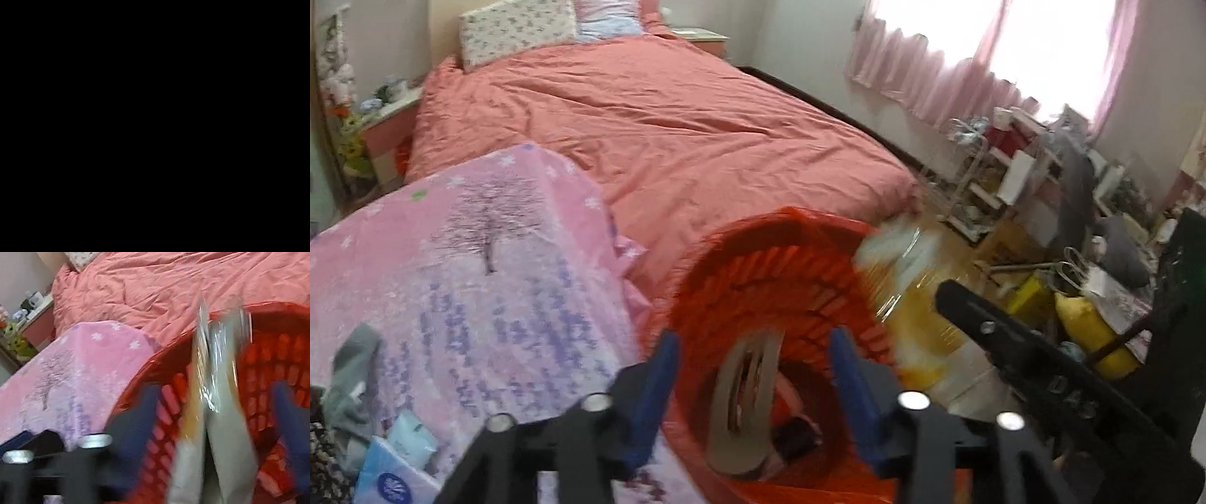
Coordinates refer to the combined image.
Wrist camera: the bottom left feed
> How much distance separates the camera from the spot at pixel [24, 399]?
About 0.41 meters.
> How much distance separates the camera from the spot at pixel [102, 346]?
About 0.47 meters.
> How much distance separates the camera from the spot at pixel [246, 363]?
About 0.31 meters.
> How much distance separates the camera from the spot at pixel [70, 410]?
About 0.31 meters.
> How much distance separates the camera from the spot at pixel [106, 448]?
About 0.08 meters.
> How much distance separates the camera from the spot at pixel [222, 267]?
About 0.83 meters.
